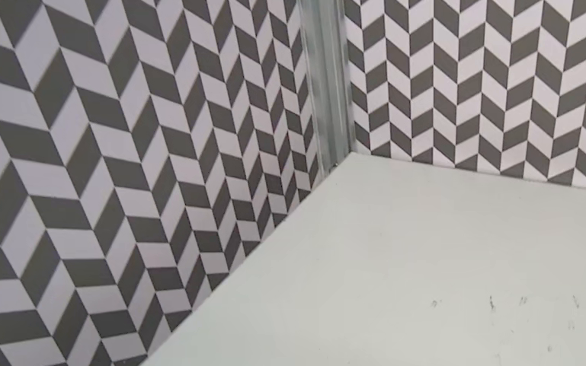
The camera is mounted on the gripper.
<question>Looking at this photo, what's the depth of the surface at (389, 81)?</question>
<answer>53.3 cm</answer>
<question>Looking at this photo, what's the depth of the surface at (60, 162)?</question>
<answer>32.4 cm</answer>
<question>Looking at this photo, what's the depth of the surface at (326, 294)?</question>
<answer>37.0 cm</answer>
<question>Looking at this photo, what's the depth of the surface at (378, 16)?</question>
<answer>51.1 cm</answer>
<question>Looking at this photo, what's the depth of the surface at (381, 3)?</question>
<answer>50.4 cm</answer>
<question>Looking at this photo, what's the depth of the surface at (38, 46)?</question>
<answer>30.7 cm</answer>
